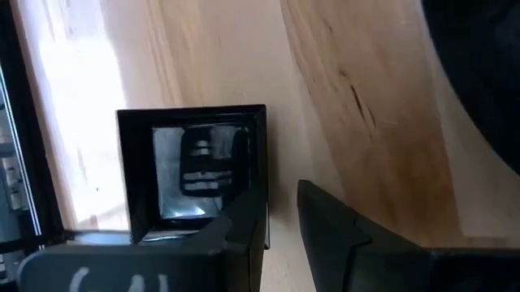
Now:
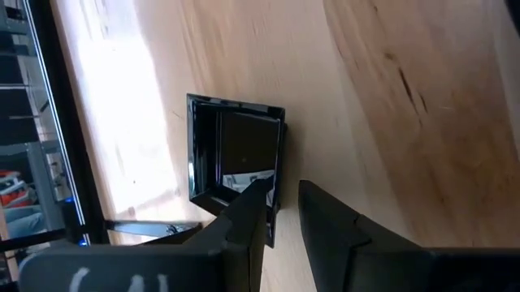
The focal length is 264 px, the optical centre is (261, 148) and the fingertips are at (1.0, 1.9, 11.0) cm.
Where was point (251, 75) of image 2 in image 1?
[216, 83]
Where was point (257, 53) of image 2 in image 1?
[222, 62]
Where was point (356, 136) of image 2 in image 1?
[314, 149]
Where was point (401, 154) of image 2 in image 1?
[354, 164]
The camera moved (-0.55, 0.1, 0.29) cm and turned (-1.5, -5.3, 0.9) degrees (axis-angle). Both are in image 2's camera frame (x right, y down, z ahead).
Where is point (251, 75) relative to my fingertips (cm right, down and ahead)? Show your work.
In image 1: (216, 83)
Lens distortion: small
With the camera's turn undone = (216, 83) rotated by (1.5, 5.3, -0.9) degrees = (240, 77)
Disparity in x = 240 - 251 = -11 px
Pixels from centre = 240 - 261 = -21 px
Depth = (focal length * move right - pixels from centre * move ahead) / disparity = (264 * (-0.55) - (-21) * 0.29) / (-11) = (-145.2 - (-6.09)) / (-11) = -139.11 / (-11) = 12.6 cm
Right of the camera = (x - centre x) * depth / focal length = (251 - 261) * 12.6 / 264 = -0.5 cm
Down from the camera = (y - centre y) * depth / focal length = (75 - 148) * 12.6 / 264 = -3.5 cm
Offset = (right, down, depth) - fingertips = (-0.5, -3.5, 12.6) - (1.0, 1.9, 11.0) = (-1.5, -5.4, 1.6) cm
Between the fingers? no
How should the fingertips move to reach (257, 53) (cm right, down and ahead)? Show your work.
In image 1: (222, 62)
Lens distortion: small
With the camera's turn undone = (222, 62) rotated by (1.5, 5.3, -0.9) degrees = (245, 56)
Disparity in x = 245 - 257 = -12 px
Pixels from centre = 245 - 261 = -16 px
Depth = (focal length * move right - pixels from centre * move ahead) / disparity = (264 * (-0.55) - (-16) * 0.29) / (-12) = (-145.2 - (-4.64)) / (-12) = -140.56 / (-12) = 11.7 cm
Right of the camera = (x - centre x) * depth / focal length = (257 - 261) * 11.7 / 264 = -0.2 cm
Down from the camera = (y - centre y) * depth / focal length = (53 - 148) * 11.7 / 264 = -4.2 cm
Offset = (right, down, depth) - fingertips = (-0.2, -4.2, 11.7) - (1.0, 1.9, 11.0) = (-1.2, -6.1, 0.7) cm
Between the fingers? no
